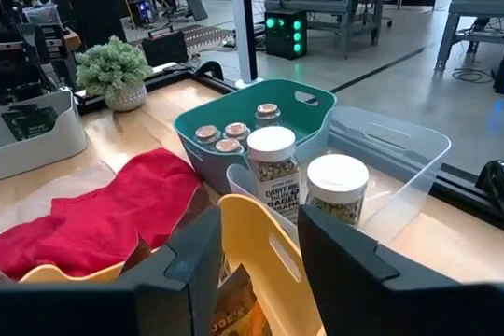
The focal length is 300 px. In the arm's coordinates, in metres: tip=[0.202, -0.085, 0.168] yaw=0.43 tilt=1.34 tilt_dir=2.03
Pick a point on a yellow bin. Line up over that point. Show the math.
Yellow bin: at (259, 252)
Spot straight below the gripper: below the picture
Offset right in the picture ≈ -0.007 m
Offset up in the picture ≈ 0.108 m
Picture right, in the arm's axes = (cos(yaw), sin(yaw)) = (cos(0.43), sin(0.43)) = (0.909, 0.417)
Picture up, in the arm's axes = (-sin(yaw), cos(yaw)) = (-0.417, 0.909)
Move = offset right · picture right + offset up · picture up = -0.007 · (0.909, 0.417) + 0.108 · (-0.417, 0.909) = (-0.051, 0.095) m
New position = tip + move = (0.202, -0.085) + (-0.051, 0.095) = (0.151, 0.010) m
Distance to move = √((-0.051)² + 0.095²) = 0.108 m
Lined up before the move (within 0.02 m)? 0.108 ≥ 0.02, so no
